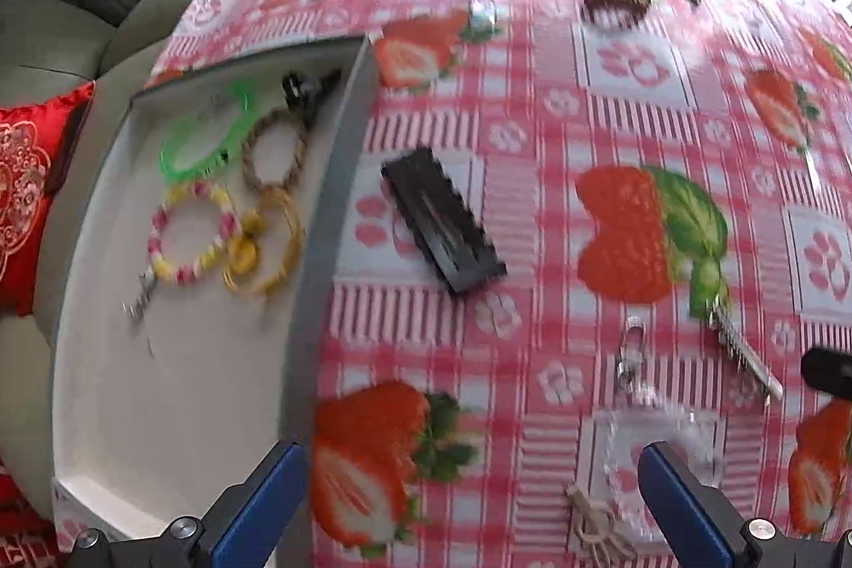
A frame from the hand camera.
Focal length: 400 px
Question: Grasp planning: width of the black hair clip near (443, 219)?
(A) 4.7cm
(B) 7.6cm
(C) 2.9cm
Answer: C

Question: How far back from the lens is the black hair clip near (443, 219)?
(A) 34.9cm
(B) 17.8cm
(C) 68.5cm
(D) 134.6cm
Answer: B

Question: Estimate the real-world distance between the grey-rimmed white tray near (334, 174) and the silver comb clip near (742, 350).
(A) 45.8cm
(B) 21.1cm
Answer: B

